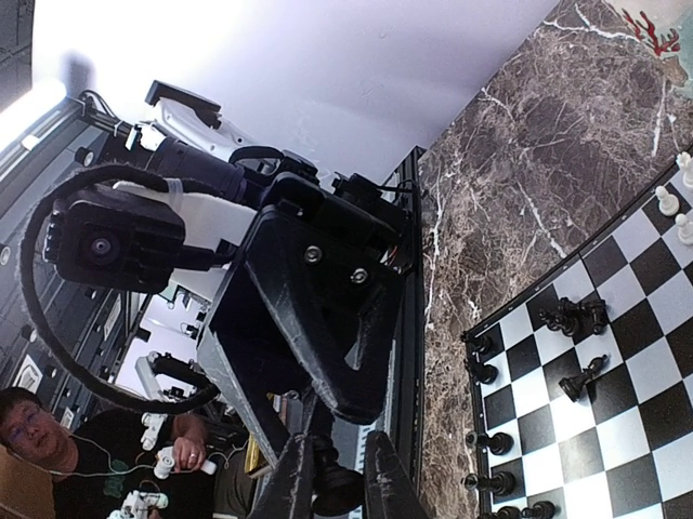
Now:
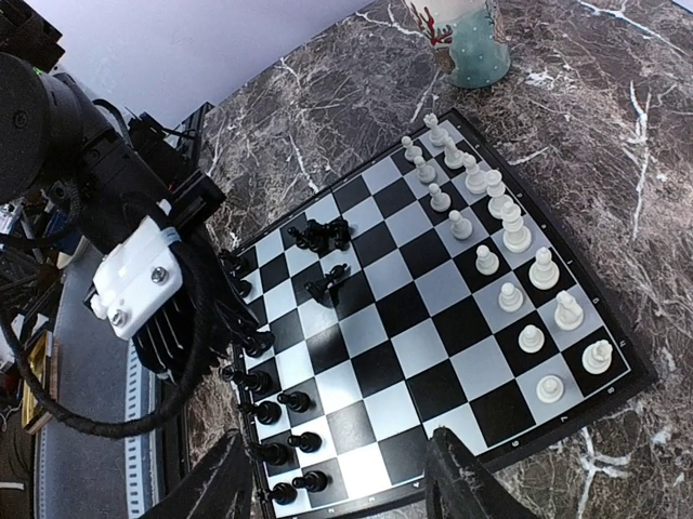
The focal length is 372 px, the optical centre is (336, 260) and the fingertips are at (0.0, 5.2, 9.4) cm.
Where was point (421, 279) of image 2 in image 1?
[690, 378]
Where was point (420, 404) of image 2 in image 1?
out of view
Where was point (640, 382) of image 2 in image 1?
out of view
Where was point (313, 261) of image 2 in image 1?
[567, 347]
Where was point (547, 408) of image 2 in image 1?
out of view
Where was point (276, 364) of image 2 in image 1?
[523, 467]
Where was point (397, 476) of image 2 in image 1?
out of view
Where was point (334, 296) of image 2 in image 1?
[592, 391]
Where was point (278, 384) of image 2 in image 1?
[523, 489]
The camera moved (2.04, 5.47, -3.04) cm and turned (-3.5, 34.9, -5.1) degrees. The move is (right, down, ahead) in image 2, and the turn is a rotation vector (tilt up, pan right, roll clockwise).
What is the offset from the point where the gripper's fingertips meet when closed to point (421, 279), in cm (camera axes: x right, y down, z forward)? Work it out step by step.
Match in image 1: (690, 378)
Lens distortion: too large to triangulate
Depth ≈ 25.9 cm
Right of the camera = (x − centre x) × depth / focal length = (421 − 336) × 25.9 / 372 = 5.9 cm
Down from the camera = (y − centre y) × depth / focal length = (279 − 260) × 25.9 / 372 = 1.3 cm
Offset = (right, down, depth) − fingertips = (5.9, 1.3, 25.9) − (0.0, 5.2, 9.4) = (5.9, -3.9, 16.5) cm
Between the fingers? no
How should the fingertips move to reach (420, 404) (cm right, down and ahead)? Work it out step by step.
Match in image 1: out of view, so can't triangulate
Depth ≈ 21.8 cm
Right of the camera ≈ 5.3 cm
Down from the camera ≈ 9.1 cm
Offset = (right, down, depth) − fingertips = (5.3, 9.1, 21.8) − (0.0, 5.2, 9.4) = (5.3, 3.9, 12.4) cm
Between the fingers? no
